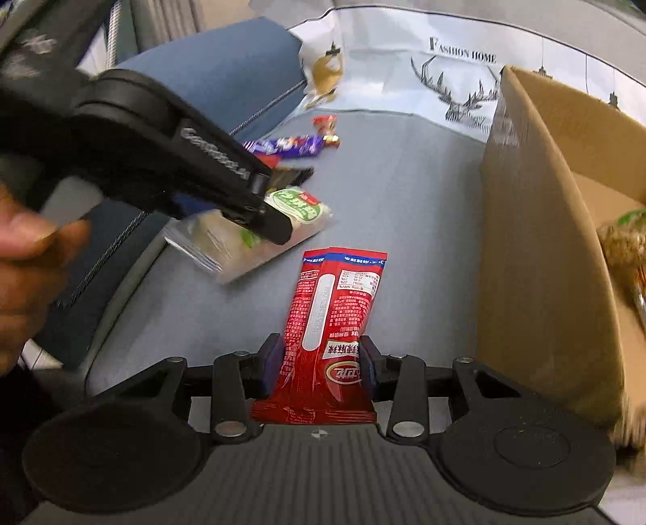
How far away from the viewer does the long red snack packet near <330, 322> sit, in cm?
16.7 cm, roughly.
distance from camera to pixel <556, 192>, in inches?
Approximately 3.8 in.
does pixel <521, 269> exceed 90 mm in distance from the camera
Yes
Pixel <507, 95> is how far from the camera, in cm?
Maybe 19.4 cm.
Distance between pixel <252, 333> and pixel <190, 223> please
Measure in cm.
~8.5 cm
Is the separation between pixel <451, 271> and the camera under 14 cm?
No
